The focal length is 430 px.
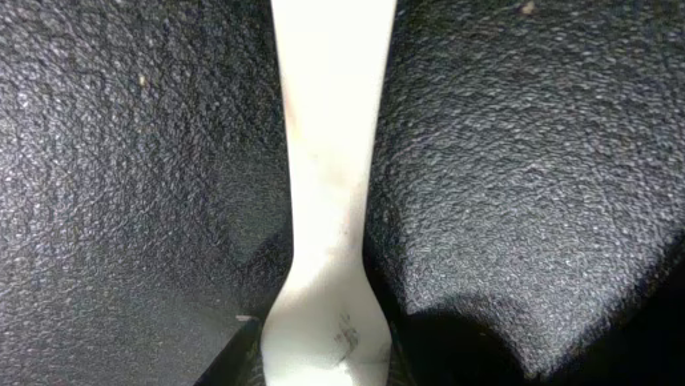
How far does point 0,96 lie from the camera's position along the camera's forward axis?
0.237 feet

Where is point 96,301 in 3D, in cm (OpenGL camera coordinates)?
(-5.6, -2.5, -9.5)

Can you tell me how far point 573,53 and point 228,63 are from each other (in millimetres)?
57

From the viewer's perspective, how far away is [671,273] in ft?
0.297

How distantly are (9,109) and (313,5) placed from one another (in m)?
0.058

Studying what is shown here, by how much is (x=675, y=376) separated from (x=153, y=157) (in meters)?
0.112

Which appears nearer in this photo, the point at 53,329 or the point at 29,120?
the point at 29,120

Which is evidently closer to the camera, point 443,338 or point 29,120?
point 29,120

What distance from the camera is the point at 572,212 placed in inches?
3.40

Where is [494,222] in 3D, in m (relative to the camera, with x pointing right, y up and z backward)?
(0.030, -0.006, -0.087)

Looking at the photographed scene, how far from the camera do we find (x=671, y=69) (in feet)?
0.240

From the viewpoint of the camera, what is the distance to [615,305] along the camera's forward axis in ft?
0.319

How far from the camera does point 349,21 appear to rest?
0.063m

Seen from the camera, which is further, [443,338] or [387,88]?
[443,338]

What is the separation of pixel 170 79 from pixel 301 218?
0.033 m

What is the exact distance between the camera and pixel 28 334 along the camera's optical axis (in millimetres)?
100

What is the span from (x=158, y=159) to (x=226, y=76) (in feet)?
0.069

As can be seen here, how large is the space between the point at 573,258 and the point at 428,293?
31mm

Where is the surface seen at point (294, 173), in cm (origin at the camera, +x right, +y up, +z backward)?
(-0.8, 0.3, -7.6)

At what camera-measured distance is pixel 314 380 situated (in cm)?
8.4

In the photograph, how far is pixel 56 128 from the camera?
0.075 m
